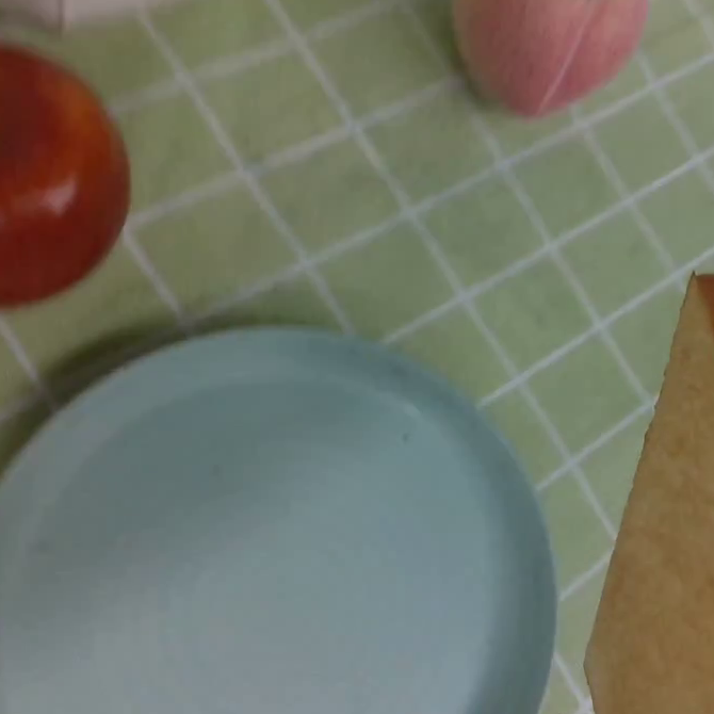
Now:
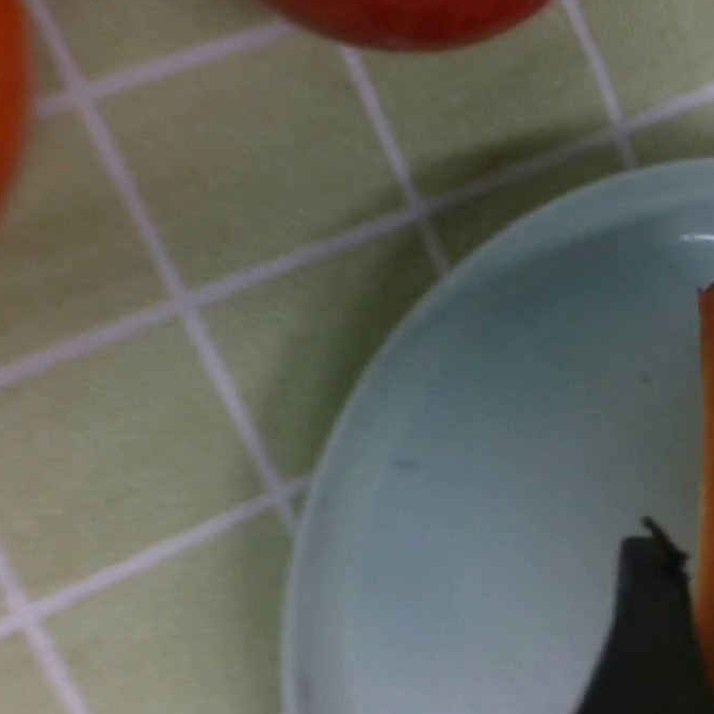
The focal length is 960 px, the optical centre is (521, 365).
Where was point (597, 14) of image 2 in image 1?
[158, 254]
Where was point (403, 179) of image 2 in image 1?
[33, 375]
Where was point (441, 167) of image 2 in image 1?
[59, 362]
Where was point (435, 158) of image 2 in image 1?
[54, 357]
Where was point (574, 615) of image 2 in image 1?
[187, 635]
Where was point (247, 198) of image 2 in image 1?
out of view
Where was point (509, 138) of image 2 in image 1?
[106, 337]
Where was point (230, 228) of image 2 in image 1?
out of view
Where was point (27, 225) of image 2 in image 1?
out of view
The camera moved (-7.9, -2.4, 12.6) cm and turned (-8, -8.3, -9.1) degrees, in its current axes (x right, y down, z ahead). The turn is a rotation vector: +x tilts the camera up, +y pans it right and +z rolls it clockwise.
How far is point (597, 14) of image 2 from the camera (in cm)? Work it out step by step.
Match in image 1: (158, 254)
Lens distortion: small
With the camera's turn undone = (158, 254) rotated by (8, 8.3, 9.1) degrees = (333, 78)
Parallax in x = 333 - 597 = -264 px
Pixels from centre = 333 - 521 = -188 px
Depth = (focal length * move right - pixels from centre * move ahead) / parallax = (960 * (-7.9) - (-188) * 12.6) / (-264) = (-7584 - (-2368.8)) / (-264) = -5215.2 / (-264) = 19.8 cm
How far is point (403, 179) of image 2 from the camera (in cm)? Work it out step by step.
Match in image 1: (33, 375)
Lens distortion: small
With the camera's turn undone = (33, 375) rotated by (8, 8.3, 9.1) degrees = (206, 181)
Parallax in x = 206 - 403 = -197 px
Pixels from centre = 206 - 521 = -315 px
Depth = (focal length * move right - pixels from centre * move ahead) / parallax = (960 * (-7.9) - (-315) * 12.6) / (-197) = (-7584 - (-3969)) / (-197) = -3615 / (-197) = 18.4 cm
